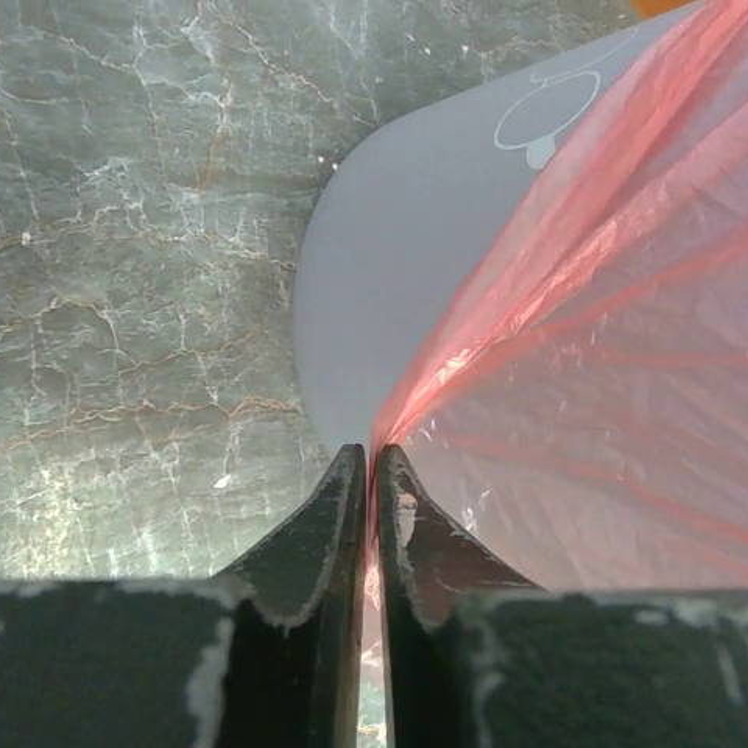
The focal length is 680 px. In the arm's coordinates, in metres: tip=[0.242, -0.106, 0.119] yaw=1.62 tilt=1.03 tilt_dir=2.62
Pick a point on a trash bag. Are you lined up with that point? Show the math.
Trash bag: pixel (709, 401)
Spot straight below the gripper: (159, 412)
Offset right in the picture ≈ 0.141 m
Offset up in the picture ≈ 0.003 m
Picture right, in the arm's axes = (cos(yaw), sin(yaw)) = (cos(1.62), sin(1.62)) = (-0.049, 0.999)
Picture up, in the arm's axes = (-sin(yaw), cos(yaw)) = (-0.999, -0.049)
Move = offset right × picture right + offset up × picture up = 0.141 × (-0.049, 0.999) + 0.003 × (-0.999, -0.049) = (-0.010, 0.141) m
Target = tip + move = (0.242, -0.106) + (-0.010, 0.141) = (0.232, 0.035) m
Distance to move = √((-0.010)² + 0.141²) = 0.141 m
Lined up (within 0.02 m)? 0.141 ≥ 0.02, so no
